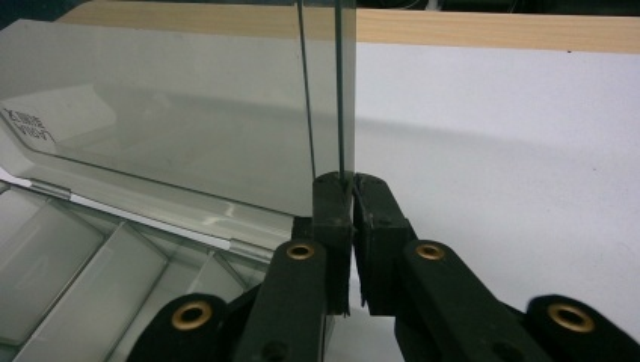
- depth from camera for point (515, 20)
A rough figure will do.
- Maybe 0.29m.
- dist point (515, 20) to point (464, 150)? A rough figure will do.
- About 0.19m, straight-line.
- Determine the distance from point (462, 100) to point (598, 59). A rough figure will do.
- Around 0.09m, point to point.
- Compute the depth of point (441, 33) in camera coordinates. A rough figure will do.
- It's 0.30m away.
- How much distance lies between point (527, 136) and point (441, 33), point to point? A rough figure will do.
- The distance is about 0.15m.
